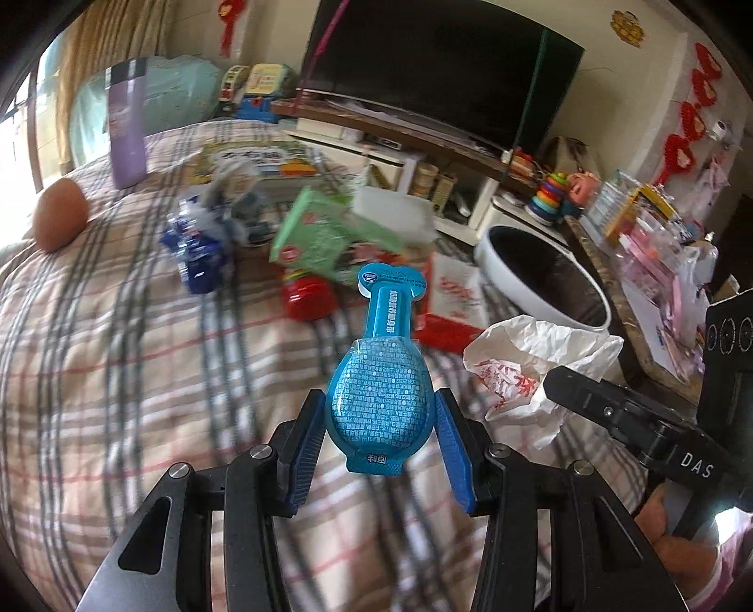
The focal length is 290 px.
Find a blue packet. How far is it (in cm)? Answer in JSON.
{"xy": [380, 391], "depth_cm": 11.0}
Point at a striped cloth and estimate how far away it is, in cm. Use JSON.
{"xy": [184, 391], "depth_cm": 14.1}
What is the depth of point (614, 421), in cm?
10.1
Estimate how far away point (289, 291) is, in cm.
18.7
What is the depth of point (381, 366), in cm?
11.7
